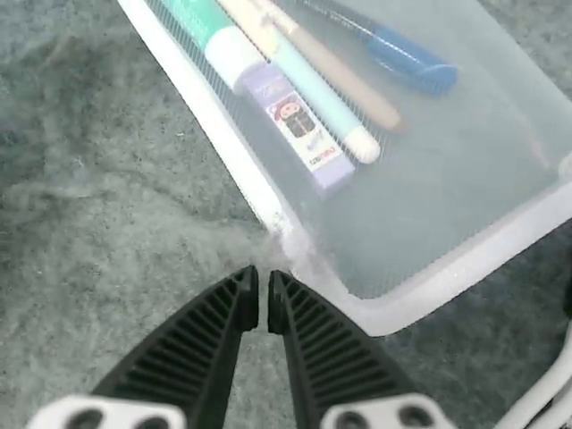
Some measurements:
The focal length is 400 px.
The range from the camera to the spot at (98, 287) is 0.167m.
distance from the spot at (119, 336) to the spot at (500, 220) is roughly 0.161m
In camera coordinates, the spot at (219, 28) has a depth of 0.181m.
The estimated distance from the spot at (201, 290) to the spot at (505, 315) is 0.121m.
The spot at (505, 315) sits 0.158m from the camera.
